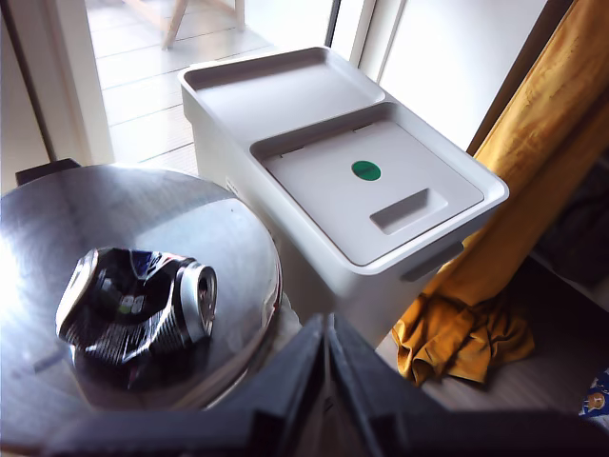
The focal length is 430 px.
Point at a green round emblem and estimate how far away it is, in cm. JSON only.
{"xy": [364, 169], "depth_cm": 52.1}
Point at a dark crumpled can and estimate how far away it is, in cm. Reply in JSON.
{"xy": [133, 305], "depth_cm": 33.0}
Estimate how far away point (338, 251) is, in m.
0.400
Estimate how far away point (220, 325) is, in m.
0.361
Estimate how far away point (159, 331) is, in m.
0.301
